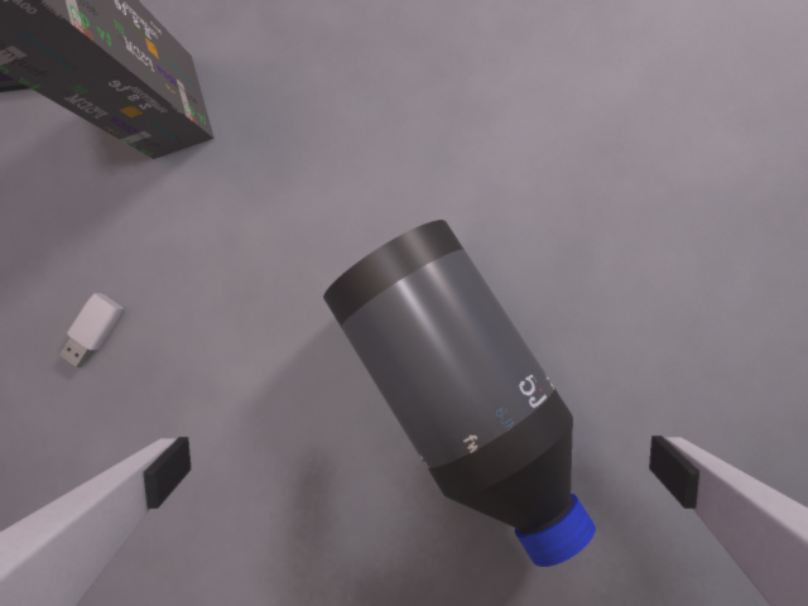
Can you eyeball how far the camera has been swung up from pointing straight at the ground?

7°

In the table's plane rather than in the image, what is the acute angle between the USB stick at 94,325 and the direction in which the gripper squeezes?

57°

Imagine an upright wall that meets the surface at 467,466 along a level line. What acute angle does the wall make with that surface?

64°

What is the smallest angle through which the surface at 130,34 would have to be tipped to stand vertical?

0°

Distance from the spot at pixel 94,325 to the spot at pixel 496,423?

8 inches

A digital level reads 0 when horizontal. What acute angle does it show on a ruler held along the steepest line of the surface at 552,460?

45°

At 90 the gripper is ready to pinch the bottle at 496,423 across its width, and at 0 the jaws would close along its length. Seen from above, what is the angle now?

58°

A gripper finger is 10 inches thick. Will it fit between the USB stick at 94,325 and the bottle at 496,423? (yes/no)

no

